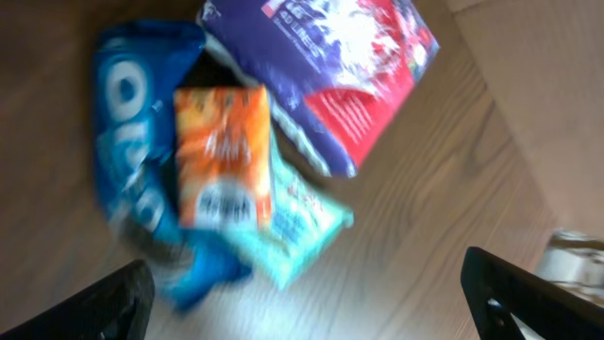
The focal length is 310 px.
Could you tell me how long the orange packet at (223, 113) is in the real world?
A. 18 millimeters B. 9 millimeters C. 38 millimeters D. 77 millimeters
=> D
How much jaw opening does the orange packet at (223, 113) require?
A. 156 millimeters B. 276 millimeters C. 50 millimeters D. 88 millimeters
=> C
